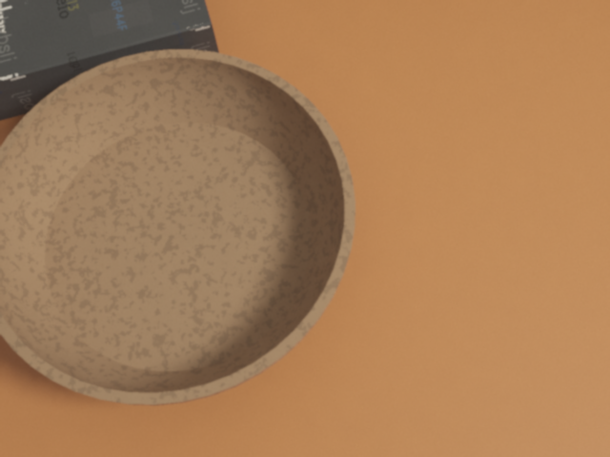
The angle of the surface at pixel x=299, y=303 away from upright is 36 deg.
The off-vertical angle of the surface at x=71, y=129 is 28 deg.
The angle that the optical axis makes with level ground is 67 deg.
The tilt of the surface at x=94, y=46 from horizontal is 0 deg.
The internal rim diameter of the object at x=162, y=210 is 12.4 centimetres.
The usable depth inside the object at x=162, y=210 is 2.6 centimetres.
